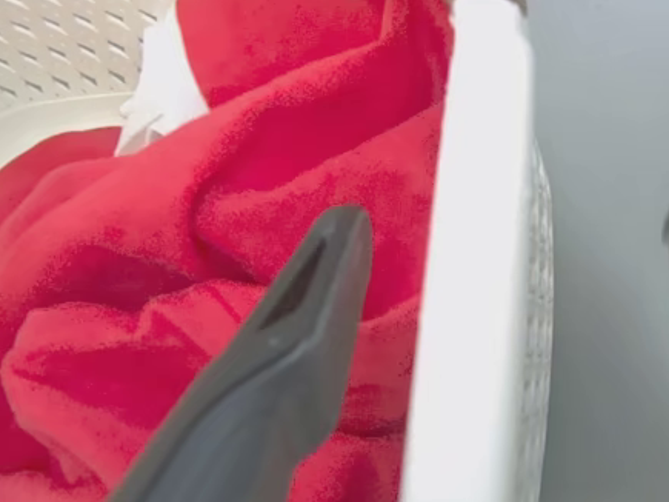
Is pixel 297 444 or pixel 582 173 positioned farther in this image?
pixel 582 173

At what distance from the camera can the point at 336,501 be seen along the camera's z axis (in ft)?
0.46

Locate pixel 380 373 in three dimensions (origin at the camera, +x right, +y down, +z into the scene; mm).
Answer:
(9, 21, 136)

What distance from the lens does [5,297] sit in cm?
16.4

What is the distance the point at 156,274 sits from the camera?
0.15 metres

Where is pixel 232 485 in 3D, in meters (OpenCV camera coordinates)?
(-0.009, 0.022, 0.076)

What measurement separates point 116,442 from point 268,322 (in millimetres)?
64

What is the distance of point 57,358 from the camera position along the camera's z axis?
0.15 m

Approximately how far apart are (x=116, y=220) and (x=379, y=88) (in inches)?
2.16

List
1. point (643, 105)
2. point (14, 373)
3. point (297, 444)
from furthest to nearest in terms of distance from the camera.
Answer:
point (643, 105) > point (14, 373) > point (297, 444)

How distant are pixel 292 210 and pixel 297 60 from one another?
0.04 m

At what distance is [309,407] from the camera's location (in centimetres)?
9.0

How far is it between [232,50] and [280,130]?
0.04 metres

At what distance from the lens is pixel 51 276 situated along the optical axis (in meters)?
0.16

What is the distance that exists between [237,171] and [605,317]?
0.11m

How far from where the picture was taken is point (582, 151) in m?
0.21

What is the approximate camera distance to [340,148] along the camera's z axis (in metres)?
0.15

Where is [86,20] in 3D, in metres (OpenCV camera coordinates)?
(-0.072, -0.068, 0.234)

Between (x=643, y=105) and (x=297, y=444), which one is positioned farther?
(x=643, y=105)

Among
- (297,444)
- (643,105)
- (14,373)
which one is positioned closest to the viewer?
(297,444)

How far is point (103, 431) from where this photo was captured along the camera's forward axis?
0.14 metres
